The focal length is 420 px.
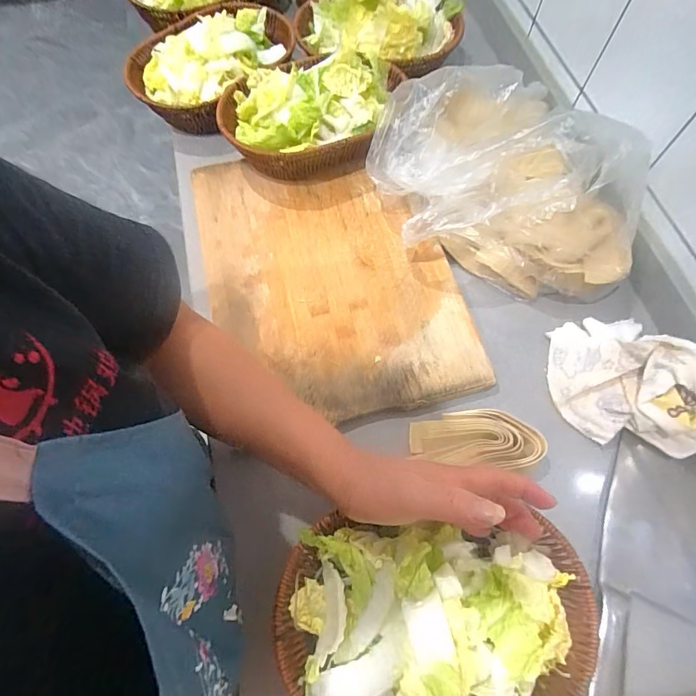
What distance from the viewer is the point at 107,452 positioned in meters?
0.198

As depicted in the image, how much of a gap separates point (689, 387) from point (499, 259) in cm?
21.6

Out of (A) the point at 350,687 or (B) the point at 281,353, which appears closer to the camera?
(A) the point at 350,687

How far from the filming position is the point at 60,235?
21.7 centimetres

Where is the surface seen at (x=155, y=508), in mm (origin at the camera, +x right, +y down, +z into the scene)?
(-103, 86, 225)

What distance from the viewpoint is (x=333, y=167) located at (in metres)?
0.532

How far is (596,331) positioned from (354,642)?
0.384 metres

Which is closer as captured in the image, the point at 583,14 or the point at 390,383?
the point at 390,383

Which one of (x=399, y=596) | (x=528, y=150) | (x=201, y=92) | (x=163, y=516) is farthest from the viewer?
(x=201, y=92)

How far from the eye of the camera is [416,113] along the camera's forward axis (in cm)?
47.6

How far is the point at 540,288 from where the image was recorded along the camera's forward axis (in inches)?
18.87

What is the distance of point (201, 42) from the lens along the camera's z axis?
587 mm

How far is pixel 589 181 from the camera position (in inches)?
15.74

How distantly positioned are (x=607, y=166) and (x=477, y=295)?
180 millimetres

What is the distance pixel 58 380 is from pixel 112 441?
0.122 ft

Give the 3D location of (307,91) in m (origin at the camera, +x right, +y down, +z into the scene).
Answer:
(-0.048, -0.306, 0.504)

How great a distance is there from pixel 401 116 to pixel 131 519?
1.564ft

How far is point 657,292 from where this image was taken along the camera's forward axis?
1.688 feet

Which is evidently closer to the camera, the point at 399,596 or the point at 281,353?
the point at 399,596

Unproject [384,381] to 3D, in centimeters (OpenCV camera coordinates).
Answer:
(3.9, 3.5, 44.0)

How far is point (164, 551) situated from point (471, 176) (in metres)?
0.441

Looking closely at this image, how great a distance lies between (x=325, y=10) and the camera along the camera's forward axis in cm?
64.0

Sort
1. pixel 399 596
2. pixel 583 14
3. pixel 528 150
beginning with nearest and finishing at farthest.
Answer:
pixel 399 596 → pixel 528 150 → pixel 583 14
